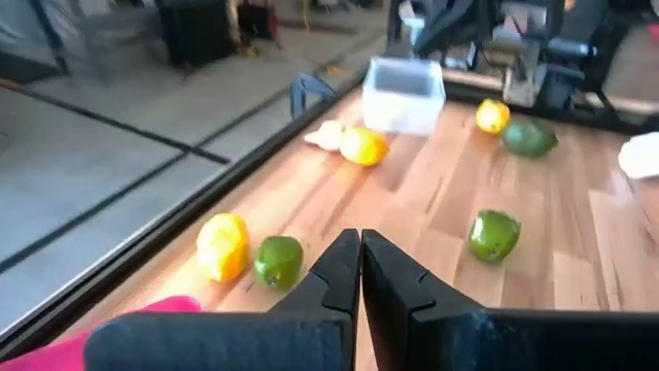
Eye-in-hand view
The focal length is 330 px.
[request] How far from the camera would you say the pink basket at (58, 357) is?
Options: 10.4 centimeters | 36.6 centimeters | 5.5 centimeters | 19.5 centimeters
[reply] 19.5 centimeters
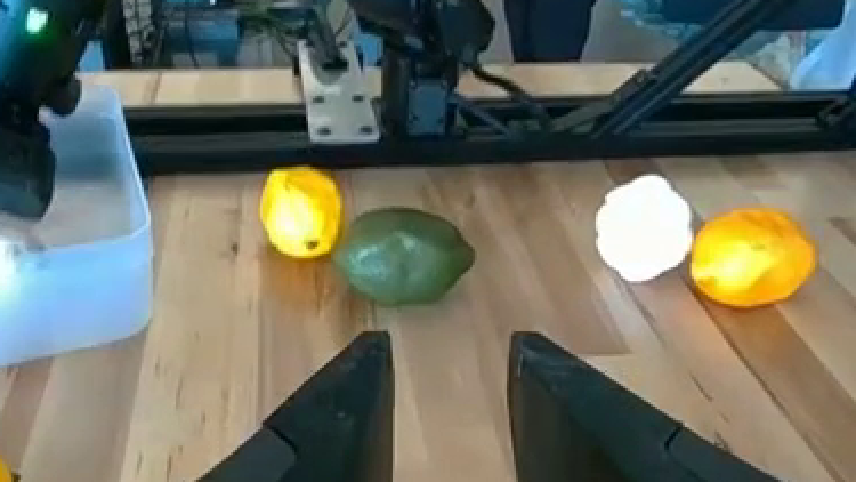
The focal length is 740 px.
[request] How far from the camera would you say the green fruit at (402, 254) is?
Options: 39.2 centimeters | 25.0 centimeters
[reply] 39.2 centimeters
